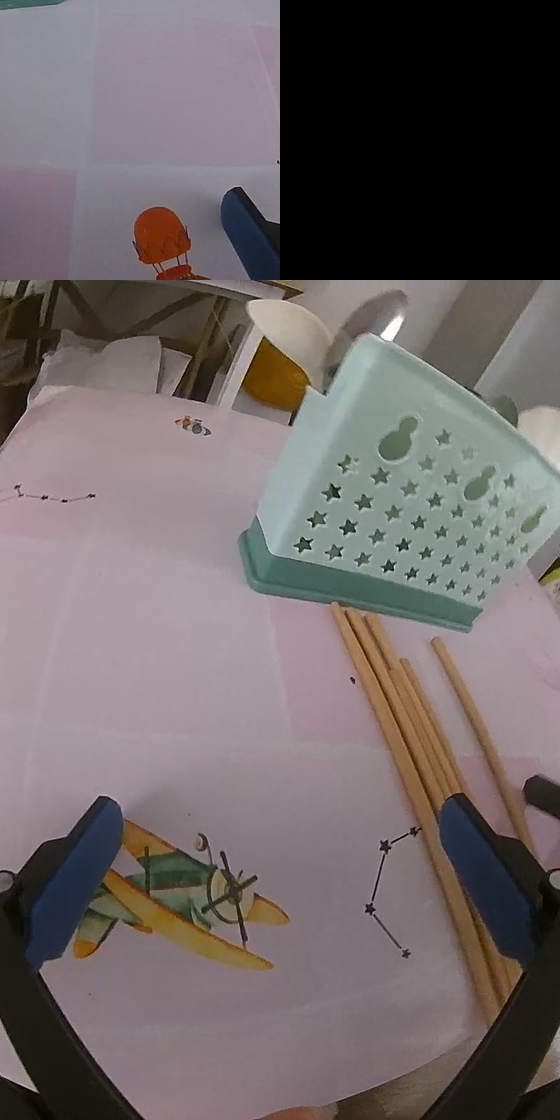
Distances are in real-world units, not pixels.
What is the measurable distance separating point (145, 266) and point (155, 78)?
8.8cm

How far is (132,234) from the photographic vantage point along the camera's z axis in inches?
4.46

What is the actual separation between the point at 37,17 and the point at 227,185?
0.460 ft

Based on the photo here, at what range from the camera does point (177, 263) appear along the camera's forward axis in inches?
4.29

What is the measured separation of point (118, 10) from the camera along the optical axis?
17.3 centimetres

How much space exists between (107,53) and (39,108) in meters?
0.047

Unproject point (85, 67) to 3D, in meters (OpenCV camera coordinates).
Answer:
(-0.027, -0.036, 0.149)

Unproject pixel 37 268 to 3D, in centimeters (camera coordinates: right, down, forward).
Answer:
(-3.7, 4.9, 10.3)

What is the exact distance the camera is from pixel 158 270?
0.107 meters

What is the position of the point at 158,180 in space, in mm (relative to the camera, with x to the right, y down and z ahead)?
(8, 16, 125)

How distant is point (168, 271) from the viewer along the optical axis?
0.107 m

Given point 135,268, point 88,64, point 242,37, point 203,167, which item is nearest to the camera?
point 135,268

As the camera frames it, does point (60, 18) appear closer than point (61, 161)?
No

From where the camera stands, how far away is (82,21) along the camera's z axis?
0.544 ft

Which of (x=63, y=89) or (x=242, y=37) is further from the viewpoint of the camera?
(x=242, y=37)

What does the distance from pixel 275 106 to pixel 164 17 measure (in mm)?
83

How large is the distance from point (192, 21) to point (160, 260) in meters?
0.135

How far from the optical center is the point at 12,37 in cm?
15.6

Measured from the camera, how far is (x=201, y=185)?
12.5 centimetres

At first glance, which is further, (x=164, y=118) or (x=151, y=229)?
(x=164, y=118)

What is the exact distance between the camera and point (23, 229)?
0.109 meters

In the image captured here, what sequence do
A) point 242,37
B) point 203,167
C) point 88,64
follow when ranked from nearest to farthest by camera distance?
point 203,167
point 88,64
point 242,37

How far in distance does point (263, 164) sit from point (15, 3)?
0.168 metres
